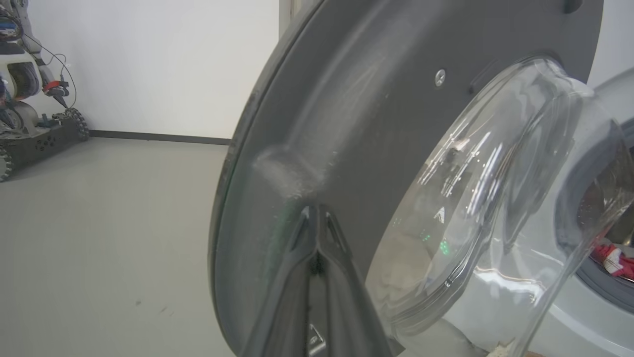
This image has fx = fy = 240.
Prompt: i need the depth for the spot at pixel [572, 287]
Response: It's about 16.0 inches away.

